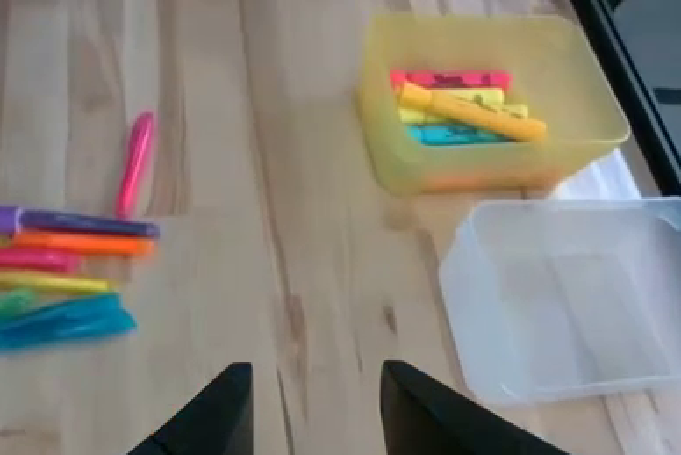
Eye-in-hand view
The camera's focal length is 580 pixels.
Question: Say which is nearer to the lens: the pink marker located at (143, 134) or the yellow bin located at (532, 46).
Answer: The pink marker

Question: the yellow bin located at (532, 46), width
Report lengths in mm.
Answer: 194 mm

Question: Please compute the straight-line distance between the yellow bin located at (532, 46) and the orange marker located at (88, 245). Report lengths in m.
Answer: 0.403 m

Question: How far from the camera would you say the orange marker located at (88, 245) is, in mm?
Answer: 370 mm

